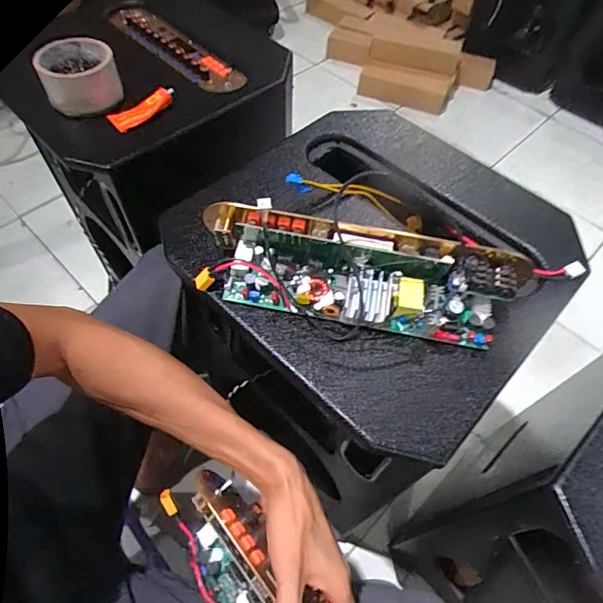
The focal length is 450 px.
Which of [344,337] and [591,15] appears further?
[591,15]

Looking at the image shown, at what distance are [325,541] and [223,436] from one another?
0.385 feet

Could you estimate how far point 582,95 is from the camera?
5.089ft

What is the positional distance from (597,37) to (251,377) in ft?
5.426

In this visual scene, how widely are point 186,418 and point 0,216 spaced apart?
1112 millimetres

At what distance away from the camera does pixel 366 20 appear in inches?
62.21

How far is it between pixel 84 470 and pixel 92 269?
0.838 m

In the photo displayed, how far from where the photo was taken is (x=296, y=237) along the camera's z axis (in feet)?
1.279

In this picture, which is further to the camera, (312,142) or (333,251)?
(312,142)

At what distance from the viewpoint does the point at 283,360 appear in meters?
0.385

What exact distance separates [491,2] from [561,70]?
33.5cm

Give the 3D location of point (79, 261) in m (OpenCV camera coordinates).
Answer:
(-0.603, -0.109, 1.211)

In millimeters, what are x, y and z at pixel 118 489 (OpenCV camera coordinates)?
(-202, 207, 491)

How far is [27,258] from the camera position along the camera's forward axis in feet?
3.730

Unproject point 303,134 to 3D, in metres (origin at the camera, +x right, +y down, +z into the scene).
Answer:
(0.003, -0.205, 0.545)

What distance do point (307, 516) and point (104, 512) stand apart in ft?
0.837

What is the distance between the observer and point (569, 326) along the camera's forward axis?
1.111m

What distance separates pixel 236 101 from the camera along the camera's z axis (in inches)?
21.80

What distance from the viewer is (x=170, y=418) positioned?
388 mm

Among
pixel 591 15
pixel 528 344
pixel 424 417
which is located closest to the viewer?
pixel 424 417

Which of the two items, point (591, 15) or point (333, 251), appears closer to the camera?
point (333, 251)

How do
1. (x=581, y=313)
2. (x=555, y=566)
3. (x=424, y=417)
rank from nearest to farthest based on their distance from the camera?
(x=424, y=417), (x=555, y=566), (x=581, y=313)

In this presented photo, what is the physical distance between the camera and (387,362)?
15.21 inches
